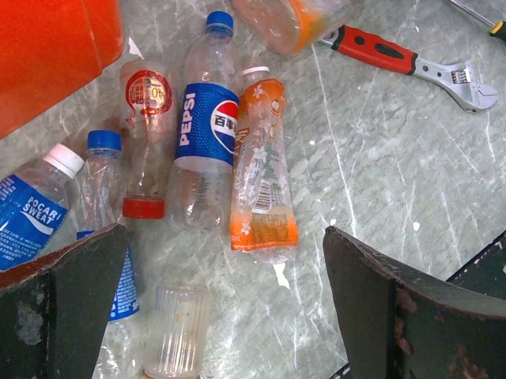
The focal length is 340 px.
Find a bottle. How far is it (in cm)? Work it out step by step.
Pixel: (200, 178)
Edge pixels: (181, 117), (235, 123)
Apparent span = √((235 − 181)² + (123 − 117)²) = 54 px
True span ≈ 5.2 cm
Distance from the camera = focal length × true span ÷ apparent span = 340 × 5.2 ÷ 54 = 32.7 cm
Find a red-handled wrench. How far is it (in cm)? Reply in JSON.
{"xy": [474, 95], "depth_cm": 43.2}
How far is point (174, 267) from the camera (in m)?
0.35
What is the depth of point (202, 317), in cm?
31.8
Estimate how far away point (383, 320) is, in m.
0.09
